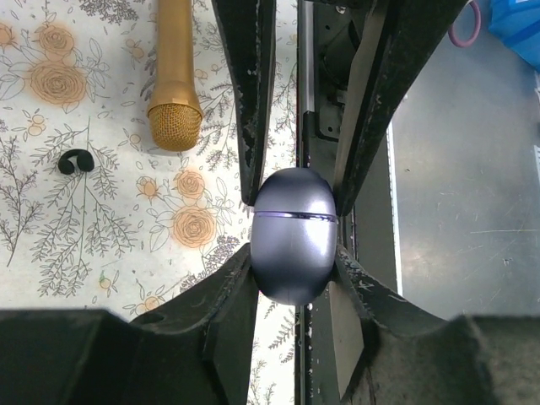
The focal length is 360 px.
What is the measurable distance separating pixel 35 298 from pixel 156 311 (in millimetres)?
269

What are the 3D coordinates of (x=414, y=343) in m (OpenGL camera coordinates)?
(0.018, -0.017, -0.043)

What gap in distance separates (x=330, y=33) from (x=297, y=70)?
0.070 m

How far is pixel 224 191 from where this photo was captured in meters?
0.371

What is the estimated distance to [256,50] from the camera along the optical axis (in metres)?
0.091

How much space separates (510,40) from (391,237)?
1.577 feet

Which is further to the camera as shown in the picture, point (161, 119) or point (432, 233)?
point (432, 233)

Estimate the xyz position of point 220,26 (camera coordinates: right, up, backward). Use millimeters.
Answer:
(-12, 43, -89)

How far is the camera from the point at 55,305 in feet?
0.975

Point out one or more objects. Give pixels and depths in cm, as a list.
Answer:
- gold microphone [173, 101]: 31.9 cm
- earbud [73, 160]: 32.3 cm

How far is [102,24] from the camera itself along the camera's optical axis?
1.175 feet

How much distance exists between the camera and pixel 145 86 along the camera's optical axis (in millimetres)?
362

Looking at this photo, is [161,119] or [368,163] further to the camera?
[161,119]

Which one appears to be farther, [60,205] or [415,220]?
[415,220]

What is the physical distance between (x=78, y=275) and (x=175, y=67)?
197mm

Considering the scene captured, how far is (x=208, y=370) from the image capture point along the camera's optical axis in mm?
72

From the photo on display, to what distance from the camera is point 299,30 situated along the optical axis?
1.497ft

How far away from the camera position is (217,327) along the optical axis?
0.252ft
